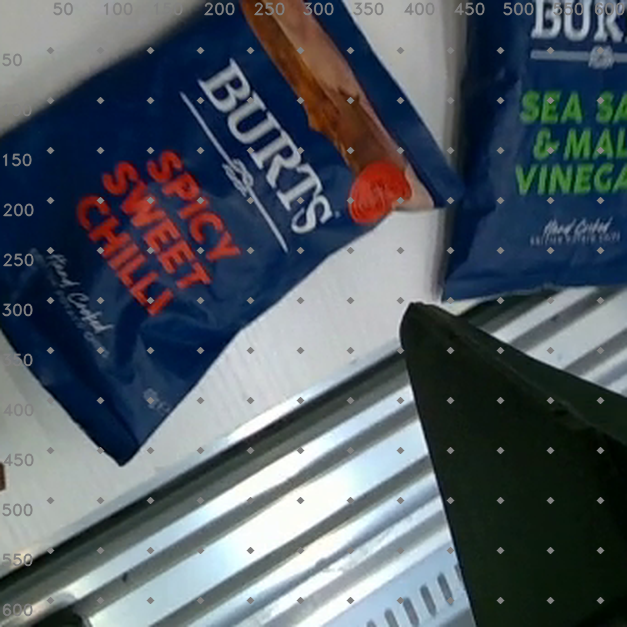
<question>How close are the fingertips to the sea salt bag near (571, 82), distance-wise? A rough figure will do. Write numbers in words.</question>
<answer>twenty-five centimetres</answer>
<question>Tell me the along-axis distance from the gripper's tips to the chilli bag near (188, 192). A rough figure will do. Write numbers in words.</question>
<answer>eleven centimetres</answer>
